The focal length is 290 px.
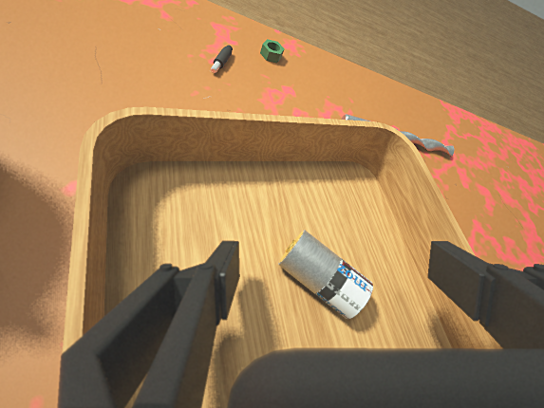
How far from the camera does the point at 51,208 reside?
6.30 inches

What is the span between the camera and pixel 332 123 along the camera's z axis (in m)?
0.19

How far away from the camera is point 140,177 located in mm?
180

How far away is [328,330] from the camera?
0.17 metres

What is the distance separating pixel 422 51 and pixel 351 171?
7.793ft

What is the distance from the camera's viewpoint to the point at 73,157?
0.579ft

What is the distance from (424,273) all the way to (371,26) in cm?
231.6

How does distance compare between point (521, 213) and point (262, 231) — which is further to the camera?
point (521, 213)

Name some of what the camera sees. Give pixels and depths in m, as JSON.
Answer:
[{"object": "plug", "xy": [221, 58], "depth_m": 0.247}, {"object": "battery", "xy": [327, 275], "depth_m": 0.160}, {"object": "nut", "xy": [272, 54], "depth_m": 0.273}, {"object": "tray", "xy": [263, 202], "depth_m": 0.199}]

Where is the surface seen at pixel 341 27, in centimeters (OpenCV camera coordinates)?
(45.5, -116.3, 187.0)

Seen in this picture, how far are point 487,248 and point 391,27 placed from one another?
2410 millimetres

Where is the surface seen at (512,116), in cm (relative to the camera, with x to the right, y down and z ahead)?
(171.5, -62.8, 202.4)

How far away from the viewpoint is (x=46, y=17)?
221 mm

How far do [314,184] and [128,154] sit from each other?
12.6 centimetres

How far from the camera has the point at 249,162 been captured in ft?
0.69

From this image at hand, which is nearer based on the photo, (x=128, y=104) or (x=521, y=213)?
(x=128, y=104)

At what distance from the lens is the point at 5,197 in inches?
6.13

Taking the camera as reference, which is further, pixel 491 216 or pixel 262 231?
pixel 491 216
